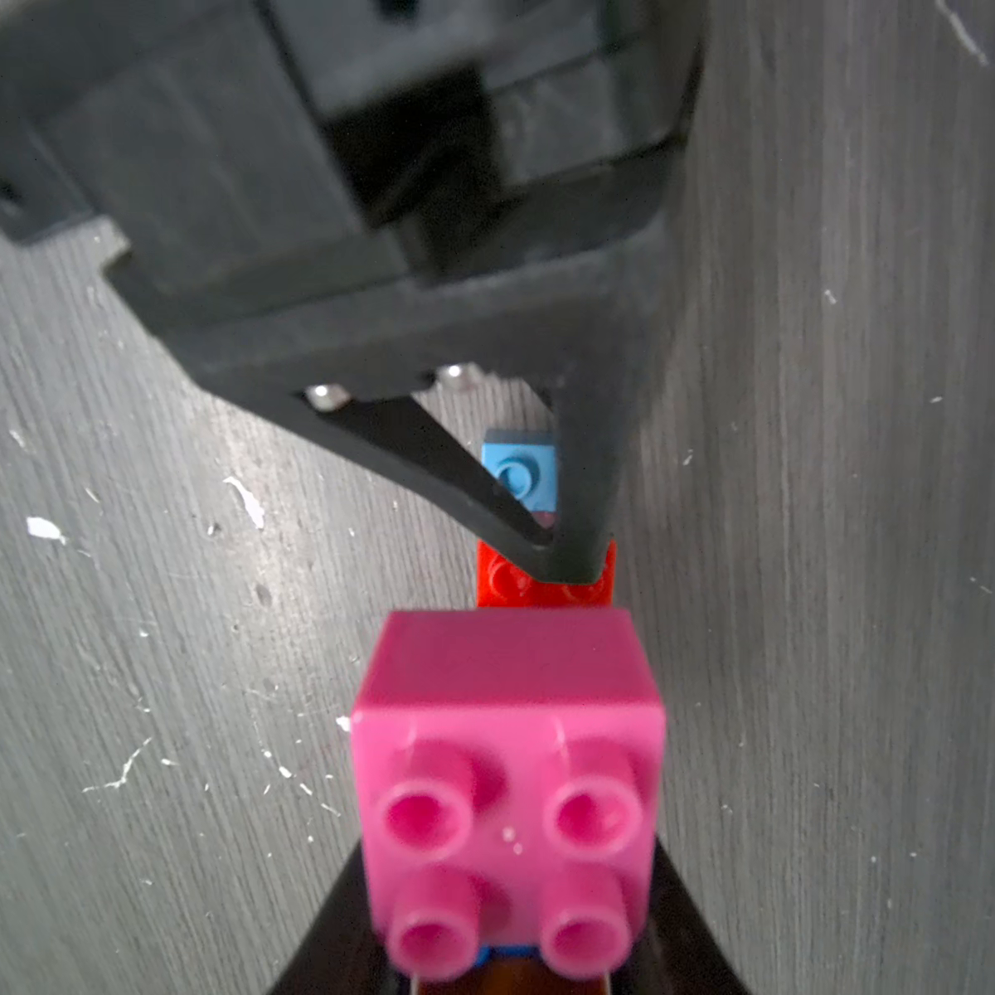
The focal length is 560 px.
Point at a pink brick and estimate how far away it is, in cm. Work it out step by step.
Position in the image: (506, 706)
Edges: (358, 796), (658, 791)
Apparent span = √((658 - 358)² + (796 - 791)²) = 300 px
True span ≈ 3.1 cm
Depth = focal length · true span / apparent span = 560 · 3.1 / 300 = 5.8 cm
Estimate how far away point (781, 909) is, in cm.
19.7
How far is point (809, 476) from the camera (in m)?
0.159
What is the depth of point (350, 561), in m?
0.165
